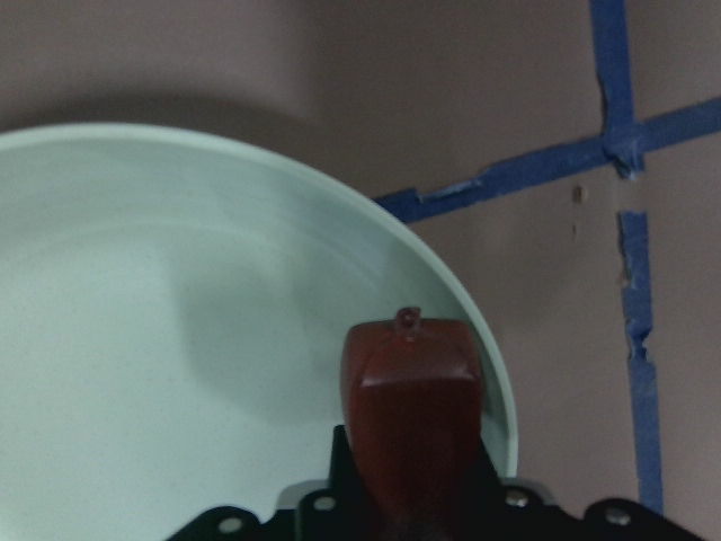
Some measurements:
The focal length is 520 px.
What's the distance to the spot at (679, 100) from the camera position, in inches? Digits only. 6.0
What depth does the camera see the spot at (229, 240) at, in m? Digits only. 0.141
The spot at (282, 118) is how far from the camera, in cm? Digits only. 13.8
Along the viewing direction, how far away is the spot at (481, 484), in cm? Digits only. 12.3
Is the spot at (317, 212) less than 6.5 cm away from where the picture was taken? No.
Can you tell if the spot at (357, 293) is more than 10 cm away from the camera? Yes.
